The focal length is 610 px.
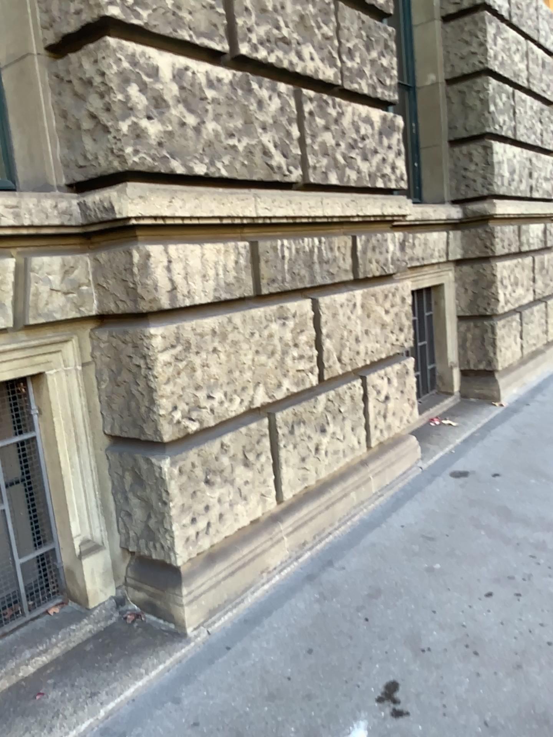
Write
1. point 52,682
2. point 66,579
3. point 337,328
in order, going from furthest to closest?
point 337,328 > point 66,579 > point 52,682

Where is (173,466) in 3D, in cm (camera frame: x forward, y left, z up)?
(239, 40, -42)

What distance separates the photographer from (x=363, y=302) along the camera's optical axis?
11.5 feet

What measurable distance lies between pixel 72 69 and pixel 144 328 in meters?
1.00

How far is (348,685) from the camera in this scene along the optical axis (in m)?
2.15

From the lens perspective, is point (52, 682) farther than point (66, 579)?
No

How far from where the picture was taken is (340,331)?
3314 millimetres

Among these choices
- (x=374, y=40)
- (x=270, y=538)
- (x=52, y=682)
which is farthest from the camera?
(x=374, y=40)

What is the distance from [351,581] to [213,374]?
1173mm

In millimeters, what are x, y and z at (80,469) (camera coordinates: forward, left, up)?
(2465, 789, -442)

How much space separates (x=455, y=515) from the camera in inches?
133

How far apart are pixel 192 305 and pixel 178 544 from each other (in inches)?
38.6

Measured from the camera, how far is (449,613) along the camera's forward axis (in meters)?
2.52

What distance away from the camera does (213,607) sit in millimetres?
2578

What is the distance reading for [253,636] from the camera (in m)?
2.46

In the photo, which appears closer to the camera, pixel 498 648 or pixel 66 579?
pixel 498 648

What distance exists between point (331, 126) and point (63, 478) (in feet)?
7.17

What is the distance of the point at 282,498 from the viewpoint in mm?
2967

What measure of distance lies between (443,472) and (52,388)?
2.67 metres

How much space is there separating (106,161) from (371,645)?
2.09 metres

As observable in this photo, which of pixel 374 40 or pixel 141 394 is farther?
pixel 374 40

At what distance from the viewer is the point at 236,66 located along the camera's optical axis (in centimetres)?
262

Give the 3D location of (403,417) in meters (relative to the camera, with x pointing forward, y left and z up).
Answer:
(3.90, -0.82, -0.37)
